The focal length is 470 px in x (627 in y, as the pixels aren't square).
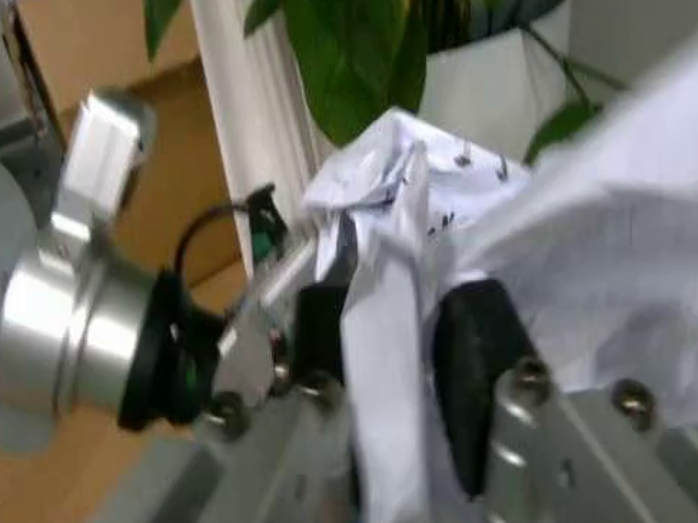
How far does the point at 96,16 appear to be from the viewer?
907mm

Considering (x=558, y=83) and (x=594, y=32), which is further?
(x=594, y=32)

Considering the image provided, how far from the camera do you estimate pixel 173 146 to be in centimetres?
105.5

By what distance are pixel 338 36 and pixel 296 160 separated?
49.2cm

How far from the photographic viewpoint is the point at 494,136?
0.543 metres

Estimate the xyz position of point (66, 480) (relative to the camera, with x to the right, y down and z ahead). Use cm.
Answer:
(-50.0, 29.2, 80.0)

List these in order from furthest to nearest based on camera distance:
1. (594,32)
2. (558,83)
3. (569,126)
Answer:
(594,32)
(558,83)
(569,126)

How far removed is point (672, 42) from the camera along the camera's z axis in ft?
2.416

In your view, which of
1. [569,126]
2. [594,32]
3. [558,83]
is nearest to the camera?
[569,126]

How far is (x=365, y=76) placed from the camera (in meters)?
0.424

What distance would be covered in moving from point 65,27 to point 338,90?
71.3 cm

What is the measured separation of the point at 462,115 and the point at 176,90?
28.85 inches

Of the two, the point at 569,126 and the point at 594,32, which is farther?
the point at 594,32

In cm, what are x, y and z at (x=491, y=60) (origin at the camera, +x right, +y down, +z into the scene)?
(15.6, -16.4, 50.6)

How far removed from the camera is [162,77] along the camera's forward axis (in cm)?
97.1

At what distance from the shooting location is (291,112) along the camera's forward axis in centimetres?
89.7

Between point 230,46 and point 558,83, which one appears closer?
point 558,83

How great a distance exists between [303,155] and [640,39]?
1.996 ft

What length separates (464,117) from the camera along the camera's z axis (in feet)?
1.724

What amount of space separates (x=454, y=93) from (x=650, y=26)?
0.469 meters

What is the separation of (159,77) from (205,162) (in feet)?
0.605

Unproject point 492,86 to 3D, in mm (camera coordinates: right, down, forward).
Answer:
(161, -146, 517)

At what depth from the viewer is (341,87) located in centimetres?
46.9
